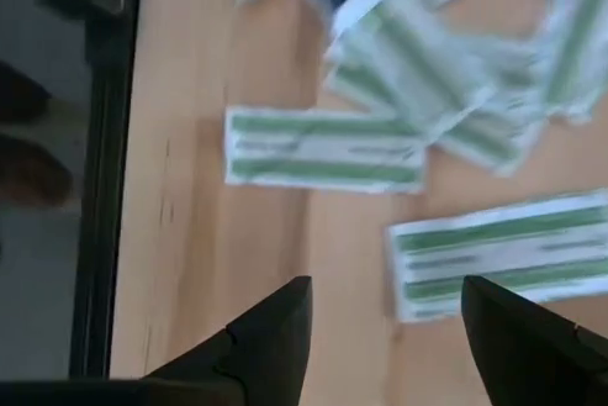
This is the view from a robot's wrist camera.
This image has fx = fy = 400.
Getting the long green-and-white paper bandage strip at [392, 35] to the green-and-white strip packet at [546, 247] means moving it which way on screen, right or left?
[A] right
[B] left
A
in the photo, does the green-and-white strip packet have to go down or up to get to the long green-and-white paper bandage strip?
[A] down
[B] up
B
